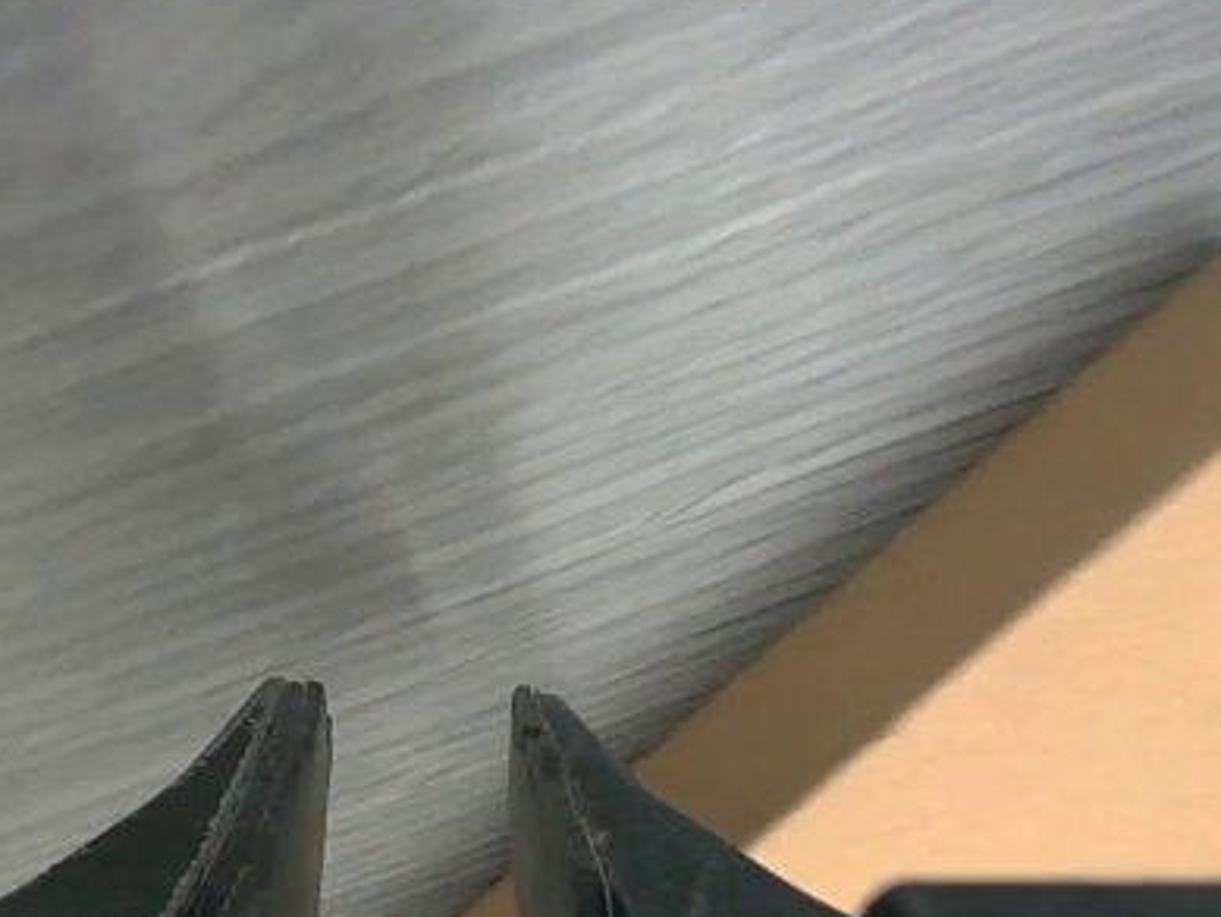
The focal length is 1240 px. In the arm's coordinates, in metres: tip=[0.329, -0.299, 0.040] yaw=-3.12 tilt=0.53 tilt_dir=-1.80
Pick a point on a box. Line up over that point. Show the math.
Box: pixel (1147, 654)
Spot straight below the gripper: (390, 631)
Gap right in the picture ~ 0.091 m
Gap up in the picture ~ 0.005 m
Picture right, in the arm's axes = (cos(yaw), sin(yaw)) = (cos(-3.12), sin(-3.12)) = (-1.000, -0.022)
Picture up, in the arm's axes = (-sin(yaw), cos(yaw)) = (0.022, -1.000)
Move = gap right * picture right + gap up * picture up = 0.091 * (-1.000, -0.022) + 0.005 * (0.022, -1.000) = (-0.091, -0.007) m
New position = tip + move = (0.329, -0.299) + (-0.091, -0.007) = (0.238, -0.306) m
Distance to move = sqrt((-0.091)**2 + (-0.007)**2) = 0.091 m
Lined up already (within 0.02 m)? 0.091 >= 0.02, so no
